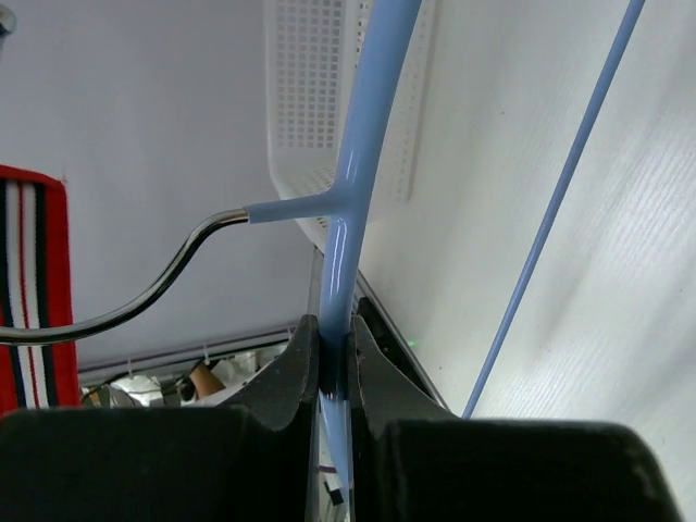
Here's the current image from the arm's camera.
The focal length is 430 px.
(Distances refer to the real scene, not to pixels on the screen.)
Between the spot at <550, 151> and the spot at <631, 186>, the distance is 63 mm.
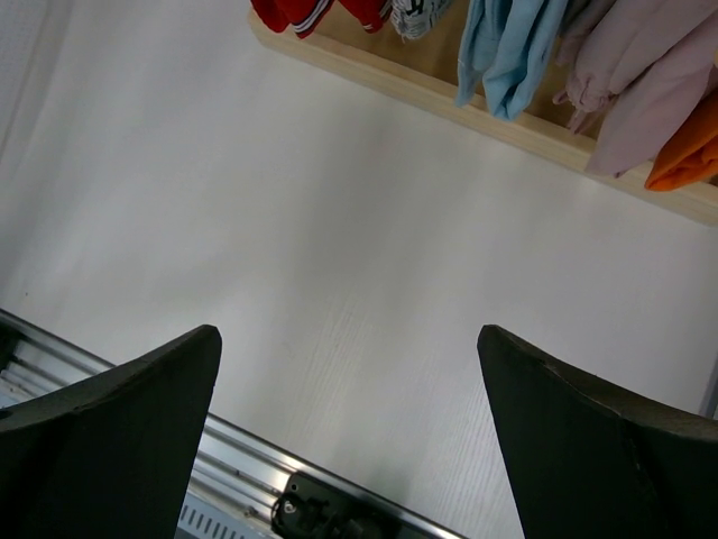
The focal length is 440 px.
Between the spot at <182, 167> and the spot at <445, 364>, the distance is 409 mm.
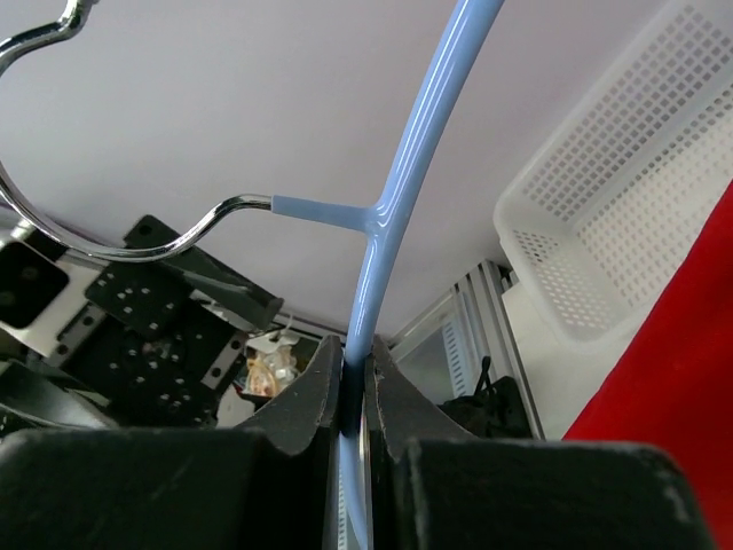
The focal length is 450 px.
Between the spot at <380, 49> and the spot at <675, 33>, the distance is 307 mm.
